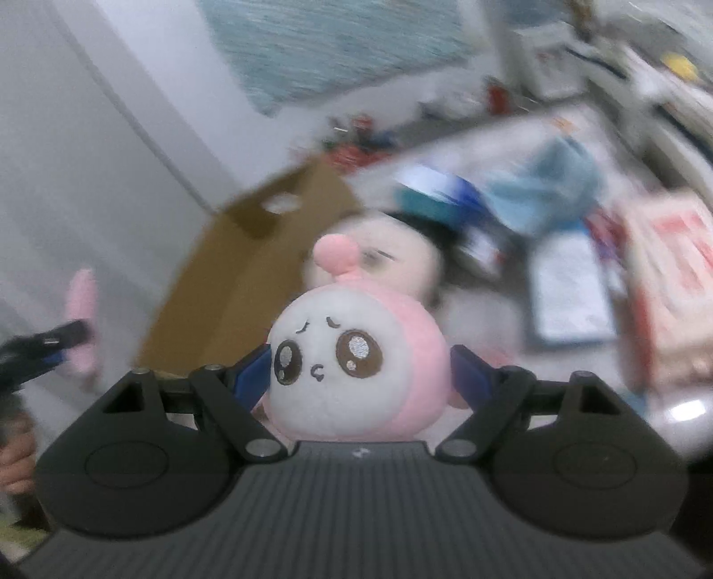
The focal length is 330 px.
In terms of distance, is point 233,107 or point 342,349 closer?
point 342,349

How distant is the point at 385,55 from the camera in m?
1.399

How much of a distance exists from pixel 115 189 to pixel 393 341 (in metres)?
1.584

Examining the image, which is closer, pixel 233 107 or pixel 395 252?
pixel 395 252

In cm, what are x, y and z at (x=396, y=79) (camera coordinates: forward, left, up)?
(150.1, -18.7, 102.6)

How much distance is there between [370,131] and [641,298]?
67.82 inches

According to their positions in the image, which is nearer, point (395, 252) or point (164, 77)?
point (395, 252)

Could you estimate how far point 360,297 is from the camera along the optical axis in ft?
0.463

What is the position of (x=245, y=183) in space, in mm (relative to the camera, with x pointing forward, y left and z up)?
(1545, 570, 470)

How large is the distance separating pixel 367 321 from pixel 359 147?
1720 mm

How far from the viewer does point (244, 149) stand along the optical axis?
1586mm

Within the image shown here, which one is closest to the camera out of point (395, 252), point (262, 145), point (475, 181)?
point (395, 252)

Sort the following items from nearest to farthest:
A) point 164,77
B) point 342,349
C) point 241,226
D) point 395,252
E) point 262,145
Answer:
1. point 342,349
2. point 395,252
3. point 241,226
4. point 164,77
5. point 262,145

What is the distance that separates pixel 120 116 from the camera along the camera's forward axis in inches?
47.42

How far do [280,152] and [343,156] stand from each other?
53.5cm

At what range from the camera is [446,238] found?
1.112 feet

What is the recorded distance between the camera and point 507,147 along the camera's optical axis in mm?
485

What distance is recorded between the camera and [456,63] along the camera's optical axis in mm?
1358

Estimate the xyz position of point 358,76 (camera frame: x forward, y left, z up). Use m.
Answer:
(1.514, 0.013, 1.051)

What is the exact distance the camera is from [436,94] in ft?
4.981

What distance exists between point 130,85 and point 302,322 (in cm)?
175.3

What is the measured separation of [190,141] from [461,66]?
1.376 meters

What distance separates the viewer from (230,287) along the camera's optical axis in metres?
0.602
